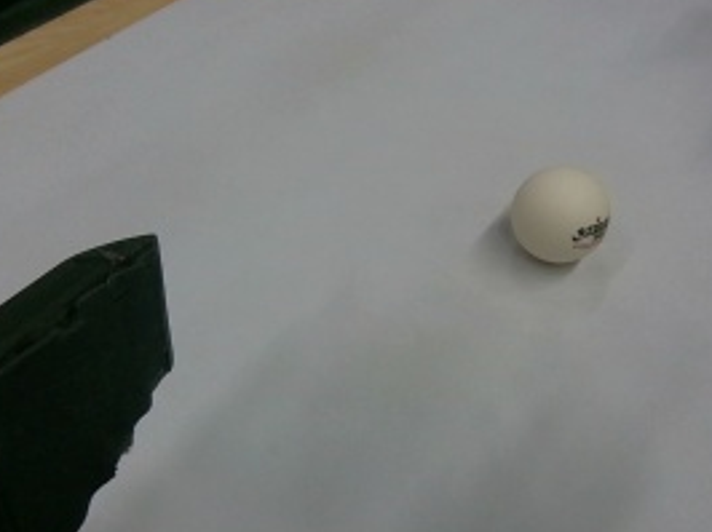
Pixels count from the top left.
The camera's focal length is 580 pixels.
i wonder if the white ball at <563, 207> is wider than 2 centimeters
A. Yes B. No
=> A.
